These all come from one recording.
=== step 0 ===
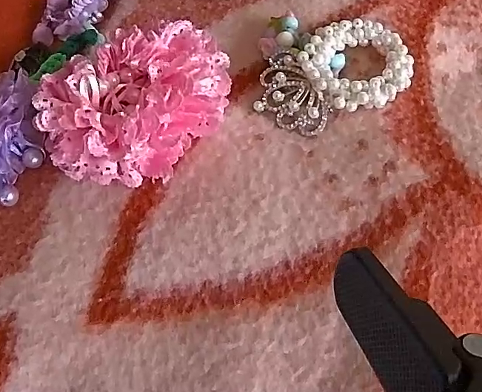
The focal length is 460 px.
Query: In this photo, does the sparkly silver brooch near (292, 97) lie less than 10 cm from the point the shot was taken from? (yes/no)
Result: No.
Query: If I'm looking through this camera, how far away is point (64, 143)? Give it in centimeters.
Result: Its depth is about 19.1 cm.
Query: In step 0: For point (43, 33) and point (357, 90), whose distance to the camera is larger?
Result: The more distant is point (43, 33).
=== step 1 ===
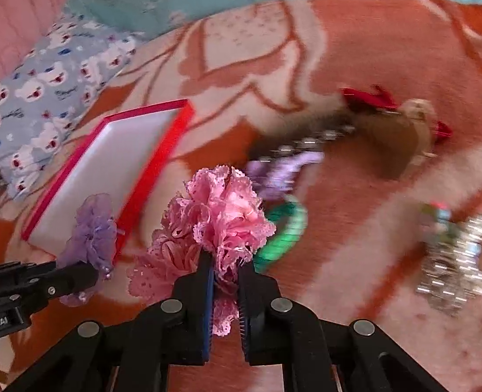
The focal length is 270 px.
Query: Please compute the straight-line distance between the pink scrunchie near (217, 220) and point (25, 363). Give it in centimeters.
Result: Best guess: 35.2 cm.
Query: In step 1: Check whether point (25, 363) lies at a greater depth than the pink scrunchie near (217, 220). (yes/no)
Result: Yes.
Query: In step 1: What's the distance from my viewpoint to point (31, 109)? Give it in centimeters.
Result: I'd say 45.6 cm.
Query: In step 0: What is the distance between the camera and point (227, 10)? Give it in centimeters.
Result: The depth is 27.7 cm.
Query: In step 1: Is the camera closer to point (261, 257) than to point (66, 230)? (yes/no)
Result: Yes.
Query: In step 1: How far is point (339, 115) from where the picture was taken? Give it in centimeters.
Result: Approximately 29.7 cm.
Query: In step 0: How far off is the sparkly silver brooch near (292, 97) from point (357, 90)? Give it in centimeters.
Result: Roughly 3.3 cm in a straight line.
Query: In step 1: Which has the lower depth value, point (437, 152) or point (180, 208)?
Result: Point (180, 208) is closest.
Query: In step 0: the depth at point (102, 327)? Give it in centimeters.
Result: Close to 17.6 cm.
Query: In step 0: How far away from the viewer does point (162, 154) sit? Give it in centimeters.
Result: Point (162, 154) sits about 20.2 cm away.
